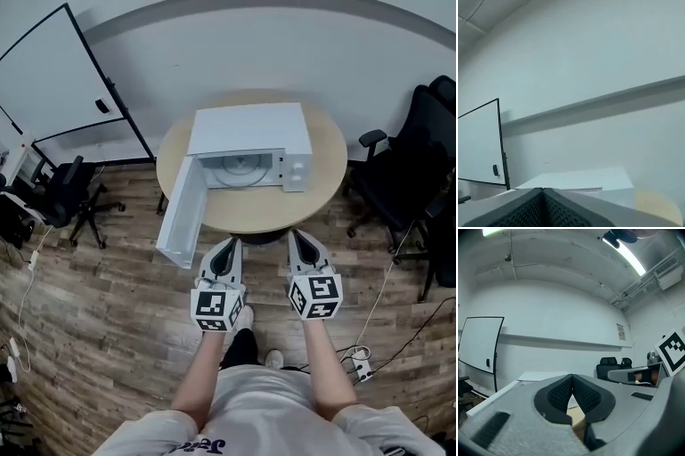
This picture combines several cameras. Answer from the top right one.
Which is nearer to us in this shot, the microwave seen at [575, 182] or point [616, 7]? microwave seen at [575, 182]
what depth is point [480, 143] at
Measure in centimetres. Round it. 133
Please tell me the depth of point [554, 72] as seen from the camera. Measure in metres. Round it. 1.26
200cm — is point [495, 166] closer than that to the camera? Yes.
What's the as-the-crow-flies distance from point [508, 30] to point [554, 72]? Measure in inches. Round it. 43
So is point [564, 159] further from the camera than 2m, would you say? No.
